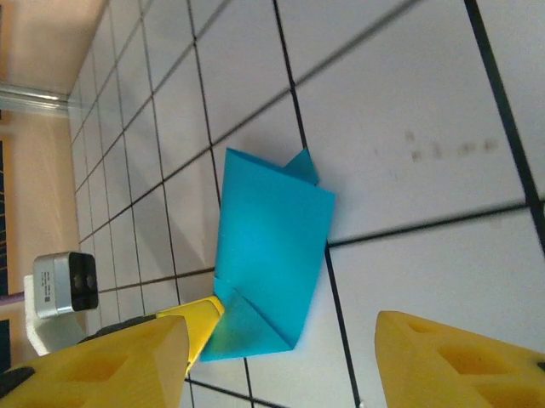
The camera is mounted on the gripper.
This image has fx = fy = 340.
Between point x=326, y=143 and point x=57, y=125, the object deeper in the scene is point x=57, y=125.
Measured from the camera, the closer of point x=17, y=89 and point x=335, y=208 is point x=335, y=208.
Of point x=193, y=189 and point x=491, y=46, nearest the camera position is point x=491, y=46.
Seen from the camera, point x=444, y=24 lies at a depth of 14 cm.
